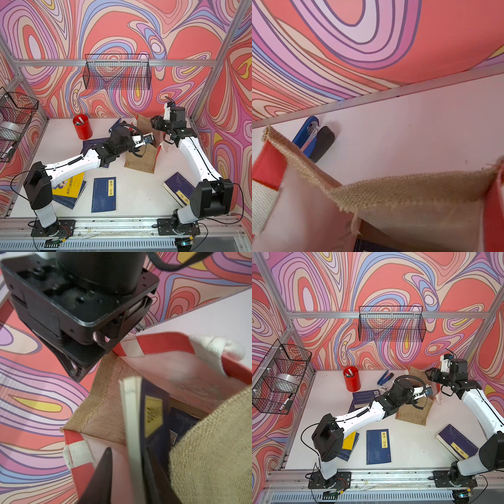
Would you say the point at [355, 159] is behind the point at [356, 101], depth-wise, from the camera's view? no
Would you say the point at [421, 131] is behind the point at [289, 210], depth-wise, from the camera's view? yes
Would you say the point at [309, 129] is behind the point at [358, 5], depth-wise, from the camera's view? yes
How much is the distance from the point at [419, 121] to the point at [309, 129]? 21.2 cm
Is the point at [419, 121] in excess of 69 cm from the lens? no
